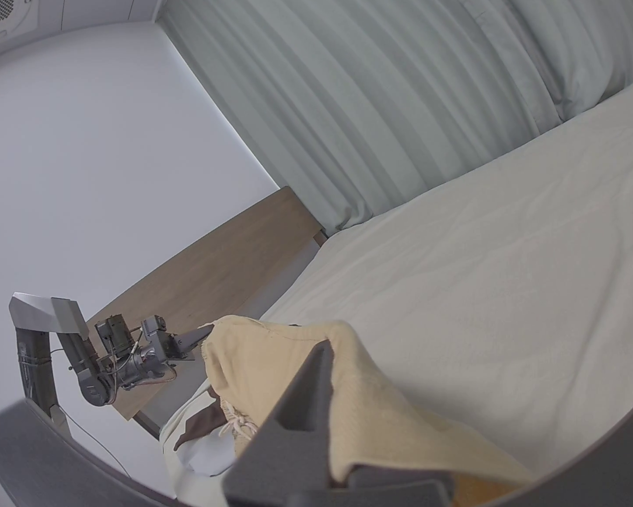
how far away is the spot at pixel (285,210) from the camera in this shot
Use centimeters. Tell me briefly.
145.4 centimetres or so.

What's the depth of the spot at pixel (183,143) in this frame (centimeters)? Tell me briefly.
It's about 121.1 centimetres away.

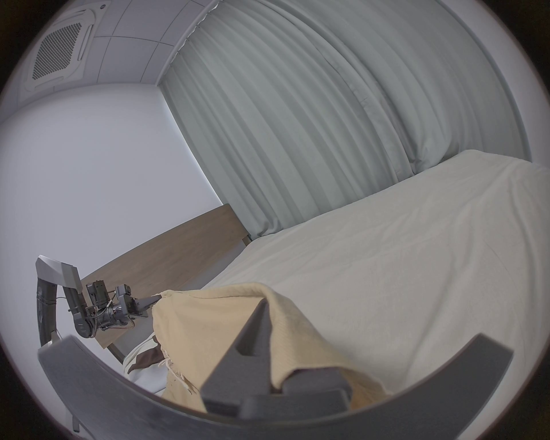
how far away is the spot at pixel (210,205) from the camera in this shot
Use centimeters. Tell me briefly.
141.8 centimetres or so.

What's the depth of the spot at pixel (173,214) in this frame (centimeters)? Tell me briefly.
It's about 110.4 centimetres away.

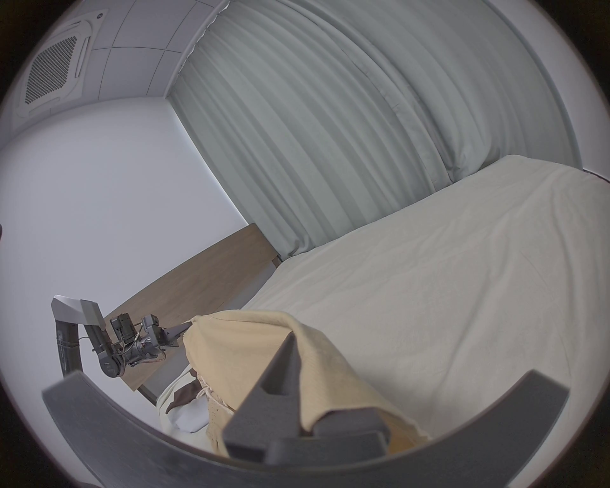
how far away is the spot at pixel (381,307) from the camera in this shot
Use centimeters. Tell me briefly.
39.5 centimetres or so.

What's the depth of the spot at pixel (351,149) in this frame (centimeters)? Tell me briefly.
It's about 93.8 centimetres away.

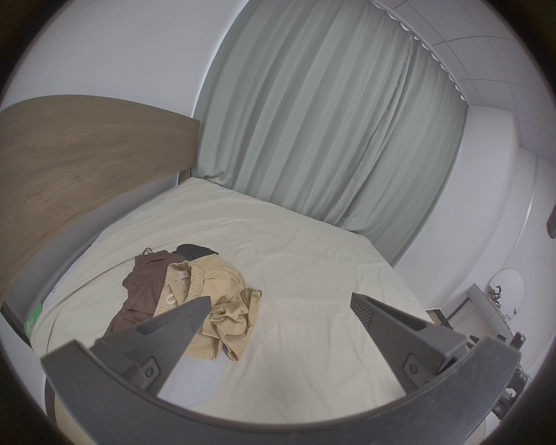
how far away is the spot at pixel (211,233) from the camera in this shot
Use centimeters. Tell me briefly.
67.3 centimetres or so.

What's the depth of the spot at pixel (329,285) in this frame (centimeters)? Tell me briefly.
It's about 67.8 centimetres away.

